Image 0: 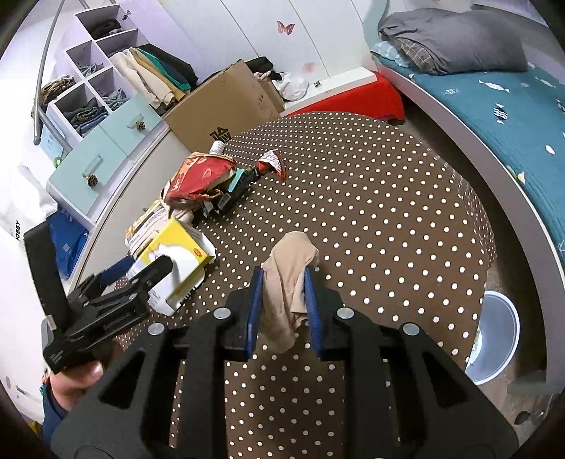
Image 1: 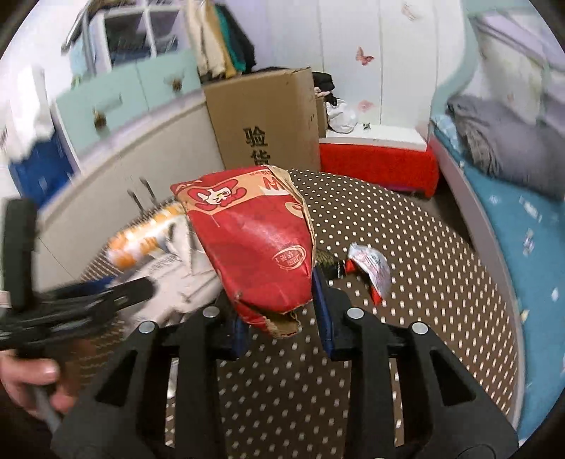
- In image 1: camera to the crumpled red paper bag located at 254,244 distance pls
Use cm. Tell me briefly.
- That's 10.2 cm.
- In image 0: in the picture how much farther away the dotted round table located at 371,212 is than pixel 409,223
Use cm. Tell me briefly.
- 2.5 cm more distance.
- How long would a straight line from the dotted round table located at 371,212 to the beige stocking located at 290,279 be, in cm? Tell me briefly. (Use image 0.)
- Close to 9.4 cm.
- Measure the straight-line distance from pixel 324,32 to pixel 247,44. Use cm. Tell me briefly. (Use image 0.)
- Roughly 55.8 cm in a straight line.
